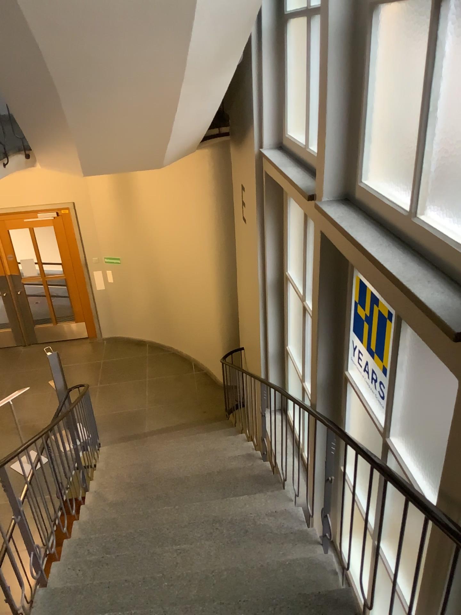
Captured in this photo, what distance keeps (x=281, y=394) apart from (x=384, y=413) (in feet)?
4.67

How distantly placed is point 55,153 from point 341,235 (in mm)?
2854

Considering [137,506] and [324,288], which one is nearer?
[324,288]

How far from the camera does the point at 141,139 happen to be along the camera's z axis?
4062 mm

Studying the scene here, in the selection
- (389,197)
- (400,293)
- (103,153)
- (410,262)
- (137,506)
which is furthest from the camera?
(103,153)

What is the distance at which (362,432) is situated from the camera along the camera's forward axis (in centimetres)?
303

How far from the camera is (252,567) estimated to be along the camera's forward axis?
2.83 m

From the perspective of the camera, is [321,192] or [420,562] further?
[321,192]

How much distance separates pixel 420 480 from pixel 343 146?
70.0 inches

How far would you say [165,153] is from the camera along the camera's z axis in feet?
15.1

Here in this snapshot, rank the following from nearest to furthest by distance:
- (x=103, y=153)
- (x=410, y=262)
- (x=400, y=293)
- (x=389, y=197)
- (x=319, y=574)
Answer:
(x=400, y=293)
(x=410, y=262)
(x=389, y=197)
(x=319, y=574)
(x=103, y=153)

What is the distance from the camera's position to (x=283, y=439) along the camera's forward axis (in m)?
4.01

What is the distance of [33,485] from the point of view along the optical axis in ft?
9.91

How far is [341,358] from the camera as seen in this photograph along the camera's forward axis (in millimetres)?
3338

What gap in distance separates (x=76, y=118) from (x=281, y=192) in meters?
1.82

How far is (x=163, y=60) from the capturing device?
2834 millimetres

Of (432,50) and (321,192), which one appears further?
(321,192)

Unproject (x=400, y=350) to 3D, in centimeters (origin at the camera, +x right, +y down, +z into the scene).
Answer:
(84, 24, 249)

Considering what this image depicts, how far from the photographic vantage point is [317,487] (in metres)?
3.15

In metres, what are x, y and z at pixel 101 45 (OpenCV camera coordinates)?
(-0.66, -1.30, 2.59)

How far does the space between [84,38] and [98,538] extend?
9.76 feet

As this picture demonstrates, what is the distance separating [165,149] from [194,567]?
3.30 m

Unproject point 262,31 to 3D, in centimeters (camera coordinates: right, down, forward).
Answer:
(26, -217, 410)
